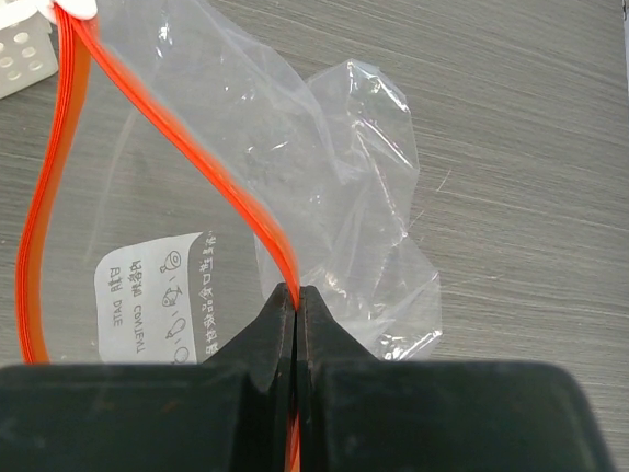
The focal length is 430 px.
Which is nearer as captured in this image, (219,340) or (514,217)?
(219,340)

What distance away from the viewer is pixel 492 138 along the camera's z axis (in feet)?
1.389

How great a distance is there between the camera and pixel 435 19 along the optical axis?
1.418 ft

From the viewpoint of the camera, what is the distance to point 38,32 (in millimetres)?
248

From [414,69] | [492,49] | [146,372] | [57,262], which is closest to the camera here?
[146,372]

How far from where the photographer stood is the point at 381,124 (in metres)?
0.386

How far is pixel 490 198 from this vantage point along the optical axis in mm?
408

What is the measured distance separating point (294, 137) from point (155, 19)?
0.144 metres

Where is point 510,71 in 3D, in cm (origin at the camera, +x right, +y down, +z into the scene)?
(20.2, -17.0, 45.0)

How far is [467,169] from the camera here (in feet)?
1.332

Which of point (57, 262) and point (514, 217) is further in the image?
point (514, 217)

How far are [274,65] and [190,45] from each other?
7.0 cm

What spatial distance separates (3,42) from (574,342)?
0.496 m

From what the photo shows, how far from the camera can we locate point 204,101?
34.0 centimetres

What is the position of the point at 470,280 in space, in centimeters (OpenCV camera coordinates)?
(13.7, 4.0, 38.2)

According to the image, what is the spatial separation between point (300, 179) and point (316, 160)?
0.070 ft

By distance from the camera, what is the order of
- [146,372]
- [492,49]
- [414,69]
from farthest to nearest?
1. [492,49]
2. [414,69]
3. [146,372]

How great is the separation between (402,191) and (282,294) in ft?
0.866

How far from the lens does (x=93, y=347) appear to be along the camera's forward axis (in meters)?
0.277

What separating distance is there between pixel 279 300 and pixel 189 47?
0.956ft

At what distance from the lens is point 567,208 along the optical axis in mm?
436

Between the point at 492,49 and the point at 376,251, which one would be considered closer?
the point at 376,251

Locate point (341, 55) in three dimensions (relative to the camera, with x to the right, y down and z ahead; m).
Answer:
(0.024, -0.162, 0.387)
